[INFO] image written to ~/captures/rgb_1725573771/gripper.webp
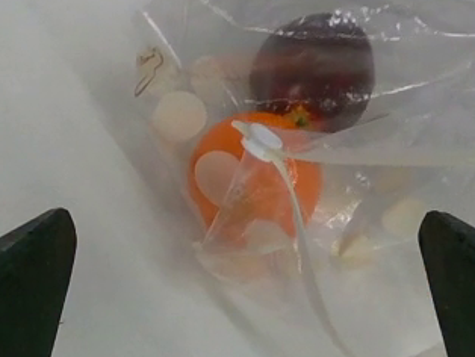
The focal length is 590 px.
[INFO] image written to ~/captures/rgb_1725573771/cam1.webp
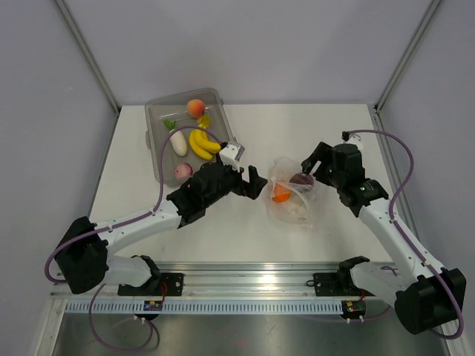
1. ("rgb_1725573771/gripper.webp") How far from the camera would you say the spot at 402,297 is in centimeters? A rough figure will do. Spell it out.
thirty-eight centimetres
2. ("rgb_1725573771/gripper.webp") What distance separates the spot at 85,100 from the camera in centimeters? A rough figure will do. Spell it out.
thirty-seven centimetres
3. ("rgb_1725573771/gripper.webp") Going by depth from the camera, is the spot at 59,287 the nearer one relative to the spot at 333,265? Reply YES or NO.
YES
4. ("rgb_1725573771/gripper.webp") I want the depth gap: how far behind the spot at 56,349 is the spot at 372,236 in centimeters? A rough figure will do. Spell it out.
eight centimetres
